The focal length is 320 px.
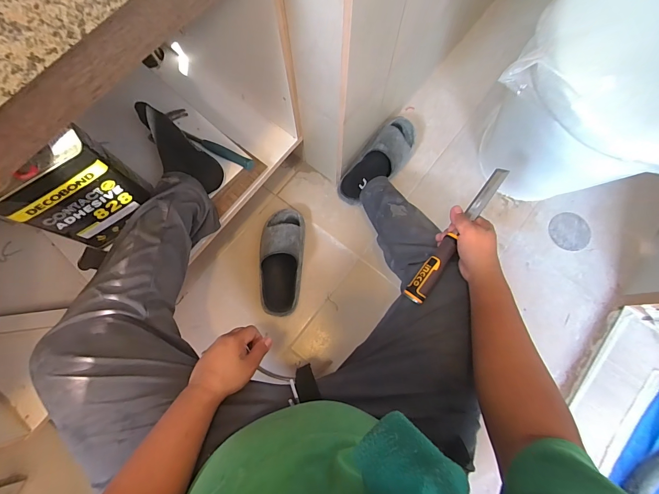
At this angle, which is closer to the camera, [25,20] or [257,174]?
[25,20]

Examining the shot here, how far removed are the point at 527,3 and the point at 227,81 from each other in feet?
3.191

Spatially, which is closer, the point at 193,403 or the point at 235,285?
the point at 193,403

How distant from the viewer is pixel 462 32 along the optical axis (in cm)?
100.6

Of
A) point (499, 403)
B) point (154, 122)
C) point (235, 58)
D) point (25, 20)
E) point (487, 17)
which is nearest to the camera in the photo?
point (25, 20)

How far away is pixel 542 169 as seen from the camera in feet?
2.359

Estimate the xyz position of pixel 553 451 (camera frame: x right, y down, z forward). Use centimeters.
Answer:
(21.6, 19.8, 30.6)

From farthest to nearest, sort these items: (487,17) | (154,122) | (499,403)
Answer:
(487,17) → (154,122) → (499,403)

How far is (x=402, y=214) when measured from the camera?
705mm

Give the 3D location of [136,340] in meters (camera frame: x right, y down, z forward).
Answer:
(-0.294, 0.143, 0.482)

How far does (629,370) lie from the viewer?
0.736m

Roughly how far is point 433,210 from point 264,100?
535 millimetres

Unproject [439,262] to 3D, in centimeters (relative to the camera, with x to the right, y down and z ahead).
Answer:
(18.4, 2.6, 52.7)

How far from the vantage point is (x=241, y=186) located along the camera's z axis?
29.29 inches

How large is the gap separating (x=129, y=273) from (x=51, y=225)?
0.165m

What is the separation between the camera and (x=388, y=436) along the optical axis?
0.217 metres

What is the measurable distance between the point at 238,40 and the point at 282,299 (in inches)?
24.77

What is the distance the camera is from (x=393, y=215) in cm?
71.1

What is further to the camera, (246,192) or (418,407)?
(246,192)

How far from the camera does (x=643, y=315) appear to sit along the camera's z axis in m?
0.755

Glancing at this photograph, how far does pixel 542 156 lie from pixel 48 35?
0.761 metres

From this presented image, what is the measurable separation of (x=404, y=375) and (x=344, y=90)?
0.480m

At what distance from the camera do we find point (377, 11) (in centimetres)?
46.7
